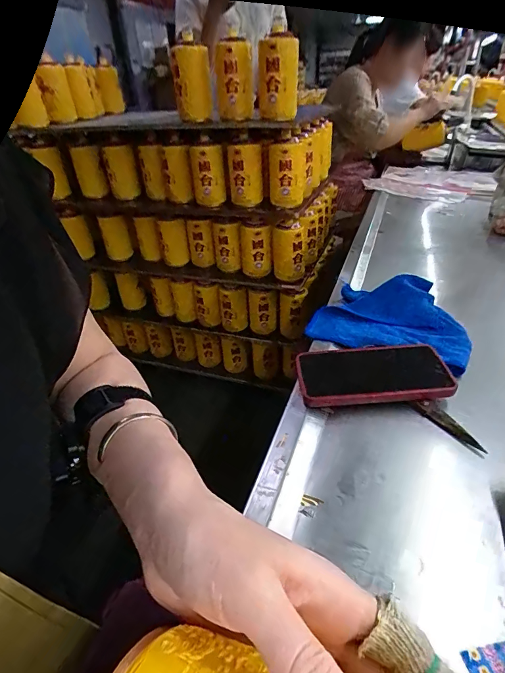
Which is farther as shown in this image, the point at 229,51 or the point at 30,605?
the point at 229,51

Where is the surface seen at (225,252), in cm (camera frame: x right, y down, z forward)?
(-7.8, -24.7, 110.7)

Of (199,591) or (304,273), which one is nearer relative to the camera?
(199,591)

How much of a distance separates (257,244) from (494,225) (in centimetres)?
58.1

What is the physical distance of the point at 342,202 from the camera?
1.564m

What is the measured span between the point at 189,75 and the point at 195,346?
0.815 metres

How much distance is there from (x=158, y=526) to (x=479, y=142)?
194.1cm

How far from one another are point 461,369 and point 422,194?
874 mm

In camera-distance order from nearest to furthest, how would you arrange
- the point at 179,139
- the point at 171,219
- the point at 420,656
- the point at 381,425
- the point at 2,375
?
1. the point at 420,656
2. the point at 2,375
3. the point at 381,425
4. the point at 179,139
5. the point at 171,219

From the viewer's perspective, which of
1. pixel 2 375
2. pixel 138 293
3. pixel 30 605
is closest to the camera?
pixel 30 605

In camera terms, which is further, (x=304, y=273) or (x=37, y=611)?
(x=304, y=273)

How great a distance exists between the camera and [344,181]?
1470 mm

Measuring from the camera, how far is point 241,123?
0.890 meters

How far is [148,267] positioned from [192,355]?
362 mm

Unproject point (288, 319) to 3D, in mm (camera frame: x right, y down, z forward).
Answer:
(111, -51, 1151)

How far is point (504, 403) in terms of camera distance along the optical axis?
4.709 ft

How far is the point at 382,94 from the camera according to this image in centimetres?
134.3

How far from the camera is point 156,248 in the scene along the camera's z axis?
1.214 meters

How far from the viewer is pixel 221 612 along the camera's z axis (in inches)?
5.67

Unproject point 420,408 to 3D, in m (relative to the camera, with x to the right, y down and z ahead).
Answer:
(0.179, 0.077, 0.404)

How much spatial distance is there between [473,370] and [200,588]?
1.572 metres

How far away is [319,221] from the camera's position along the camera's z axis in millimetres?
1205

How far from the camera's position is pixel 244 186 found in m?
0.961
